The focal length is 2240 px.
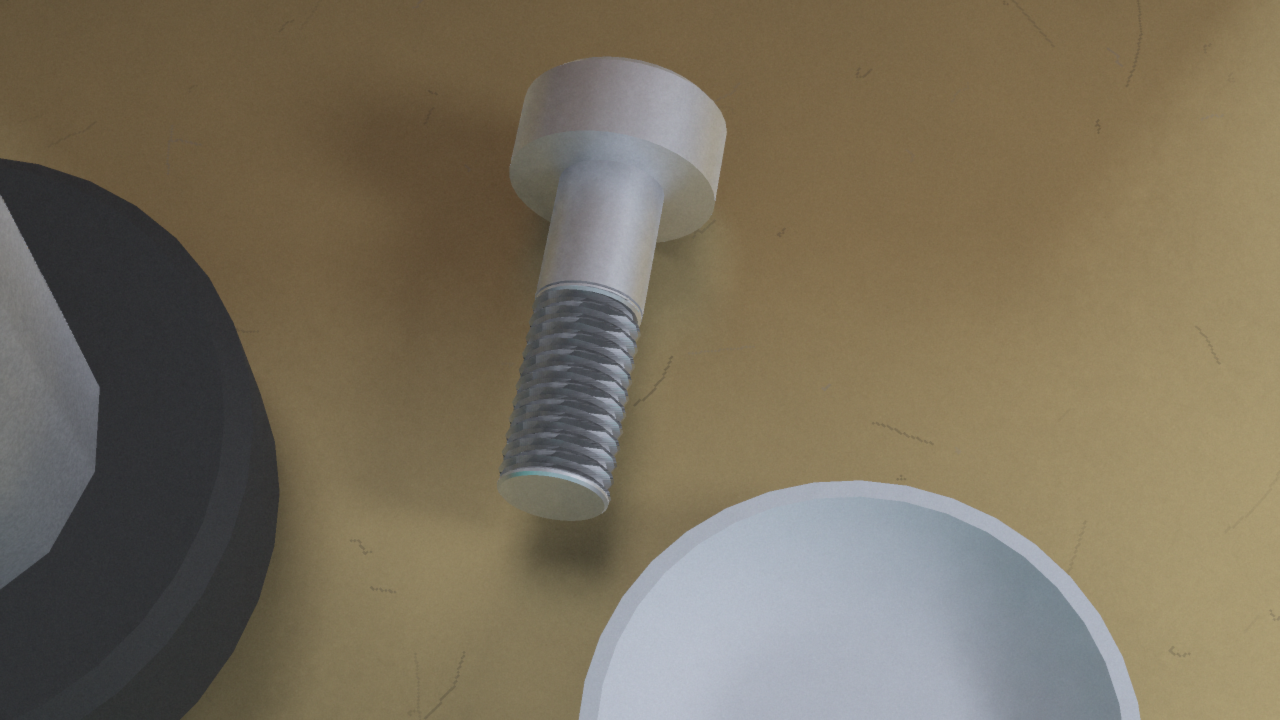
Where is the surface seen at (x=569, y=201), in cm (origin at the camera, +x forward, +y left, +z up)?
(39.8, 1.3, 2.8)

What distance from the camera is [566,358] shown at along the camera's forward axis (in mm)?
383

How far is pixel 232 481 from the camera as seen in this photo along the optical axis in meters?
0.367

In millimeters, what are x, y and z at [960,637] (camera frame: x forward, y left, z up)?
(381, -55, -47)

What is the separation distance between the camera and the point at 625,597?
1.214 feet

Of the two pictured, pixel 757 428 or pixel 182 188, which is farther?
pixel 182 188

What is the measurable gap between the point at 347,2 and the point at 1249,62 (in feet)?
0.590

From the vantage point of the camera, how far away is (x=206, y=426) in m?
0.369

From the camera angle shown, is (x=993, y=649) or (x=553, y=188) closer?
(x=993, y=649)

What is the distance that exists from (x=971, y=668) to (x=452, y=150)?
0.468ft

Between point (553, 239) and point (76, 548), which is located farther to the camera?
point (553, 239)

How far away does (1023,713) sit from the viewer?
374 millimetres

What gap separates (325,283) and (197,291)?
43 millimetres

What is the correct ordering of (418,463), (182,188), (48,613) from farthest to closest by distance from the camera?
(182,188) > (418,463) > (48,613)

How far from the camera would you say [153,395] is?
372 mm

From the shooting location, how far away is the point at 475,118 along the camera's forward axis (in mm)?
438

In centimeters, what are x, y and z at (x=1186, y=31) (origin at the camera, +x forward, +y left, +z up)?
(44.4, -10.8, 6.5)

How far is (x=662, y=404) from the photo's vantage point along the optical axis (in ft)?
1.341

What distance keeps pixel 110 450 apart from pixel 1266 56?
0.235m

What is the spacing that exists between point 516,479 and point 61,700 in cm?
8.1

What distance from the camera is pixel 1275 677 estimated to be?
15.05 inches

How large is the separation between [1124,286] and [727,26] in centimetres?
9.5

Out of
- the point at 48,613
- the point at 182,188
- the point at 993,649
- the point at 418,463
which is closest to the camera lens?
the point at 48,613
